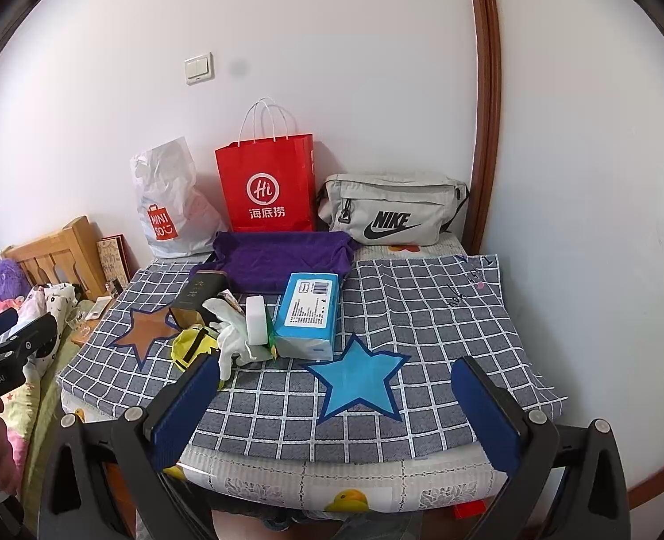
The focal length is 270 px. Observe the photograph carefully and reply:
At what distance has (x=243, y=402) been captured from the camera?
13.94 inches

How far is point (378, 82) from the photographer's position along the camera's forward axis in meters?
0.598

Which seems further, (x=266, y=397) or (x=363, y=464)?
(x=266, y=397)

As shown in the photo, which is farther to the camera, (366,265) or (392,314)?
(366,265)

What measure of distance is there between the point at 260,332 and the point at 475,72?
33.72 inches

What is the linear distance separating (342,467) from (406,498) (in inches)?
3.58

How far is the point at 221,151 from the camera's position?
59.6cm

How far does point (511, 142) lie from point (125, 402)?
102.1cm

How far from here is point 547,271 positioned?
1.512ft

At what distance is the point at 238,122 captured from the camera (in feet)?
2.163

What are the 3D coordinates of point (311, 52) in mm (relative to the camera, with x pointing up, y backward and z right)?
(575, -552, -56)

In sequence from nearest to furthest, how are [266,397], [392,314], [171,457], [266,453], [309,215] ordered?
1. [171,457]
2. [266,453]
3. [266,397]
4. [392,314]
5. [309,215]

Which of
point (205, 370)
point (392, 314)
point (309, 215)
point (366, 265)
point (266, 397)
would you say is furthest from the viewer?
point (309, 215)

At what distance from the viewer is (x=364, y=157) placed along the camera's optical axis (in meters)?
0.720

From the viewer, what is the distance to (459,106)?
616 mm

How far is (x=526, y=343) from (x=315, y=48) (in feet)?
3.033

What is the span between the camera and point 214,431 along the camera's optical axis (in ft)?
1.014

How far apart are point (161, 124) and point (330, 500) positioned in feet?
3.232

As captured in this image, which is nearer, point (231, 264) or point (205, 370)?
point (205, 370)

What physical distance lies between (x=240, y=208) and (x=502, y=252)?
28.76 inches

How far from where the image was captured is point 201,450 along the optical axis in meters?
0.283

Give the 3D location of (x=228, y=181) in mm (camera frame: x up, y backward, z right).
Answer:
(229, -643, -266)

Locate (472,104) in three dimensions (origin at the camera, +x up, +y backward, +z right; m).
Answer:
(0.483, -0.607, 0.402)
